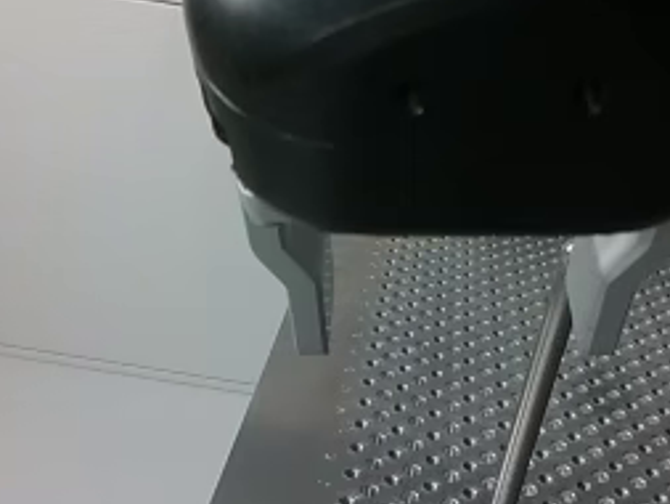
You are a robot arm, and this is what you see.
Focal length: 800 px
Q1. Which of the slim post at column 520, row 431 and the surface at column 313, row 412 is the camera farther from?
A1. surface at column 313, row 412

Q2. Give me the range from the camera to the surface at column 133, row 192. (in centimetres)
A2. 136.2

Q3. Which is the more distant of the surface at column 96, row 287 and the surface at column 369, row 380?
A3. surface at column 96, row 287

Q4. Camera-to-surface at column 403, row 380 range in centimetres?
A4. 47.5

